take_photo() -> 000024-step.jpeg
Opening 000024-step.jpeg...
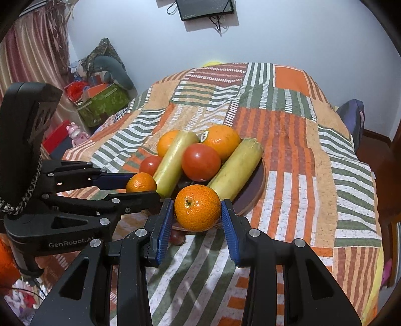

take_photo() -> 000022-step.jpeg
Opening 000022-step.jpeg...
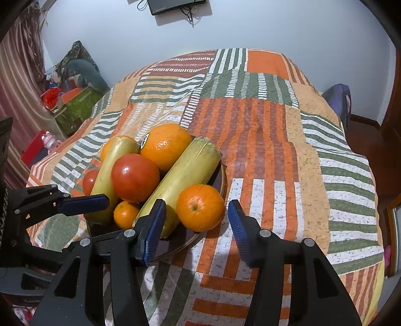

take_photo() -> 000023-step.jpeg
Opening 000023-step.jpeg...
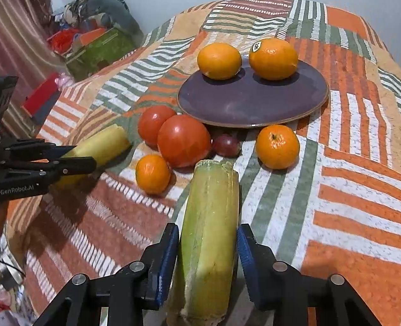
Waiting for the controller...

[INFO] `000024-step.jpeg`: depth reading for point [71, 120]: 121.6 centimetres.
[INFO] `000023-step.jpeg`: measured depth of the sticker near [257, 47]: 21.4 centimetres.
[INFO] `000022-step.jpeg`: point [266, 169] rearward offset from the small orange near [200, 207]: 5.8 centimetres.
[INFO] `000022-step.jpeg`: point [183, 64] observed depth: 40.1 centimetres.
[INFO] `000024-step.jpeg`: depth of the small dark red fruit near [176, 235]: 17.0 centimetres.
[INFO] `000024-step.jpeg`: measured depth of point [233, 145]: 21.6 centimetres.
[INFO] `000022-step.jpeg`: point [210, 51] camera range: 42.0 centimetres.
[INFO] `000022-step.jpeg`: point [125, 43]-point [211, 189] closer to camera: Point [211, 189].
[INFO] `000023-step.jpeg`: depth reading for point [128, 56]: 48.0 centimetres.
